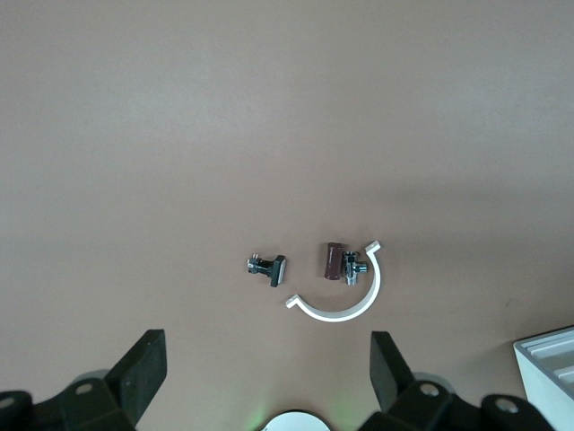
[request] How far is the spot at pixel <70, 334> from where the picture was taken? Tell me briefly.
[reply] Roughly 0.69 m.
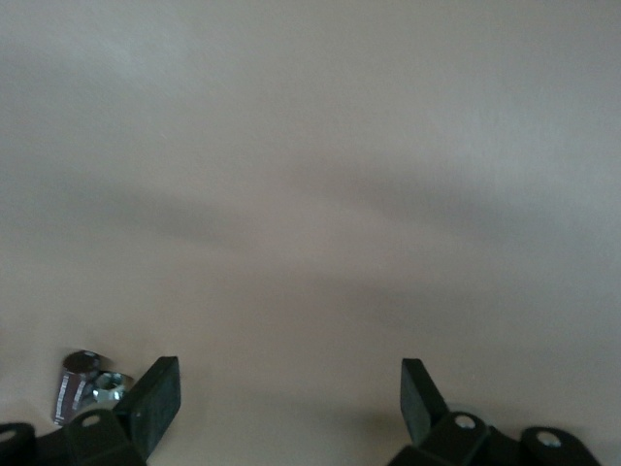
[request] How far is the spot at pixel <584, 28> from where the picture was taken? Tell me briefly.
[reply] Roughly 0.28 m.
